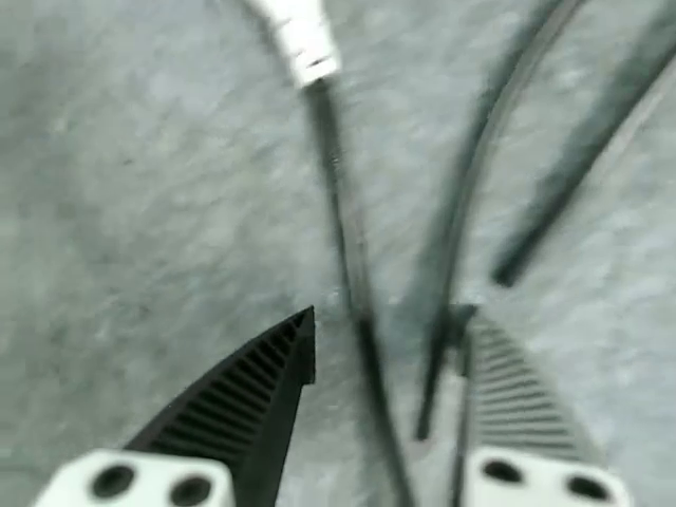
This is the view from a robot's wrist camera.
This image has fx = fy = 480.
nearest to cam (the spot at (x=157, y=481)|the white two-prong plug at (x=298, y=38)): the spot at (x=157, y=481)
the spot at (x=113, y=161) to the white two-prong plug at (x=298, y=38) straight line: 5.4 cm
the spot at (x=113, y=161) depth from viewpoint: 11.7 cm
measured depth of the spot at (x=153, y=440): 8.2 cm
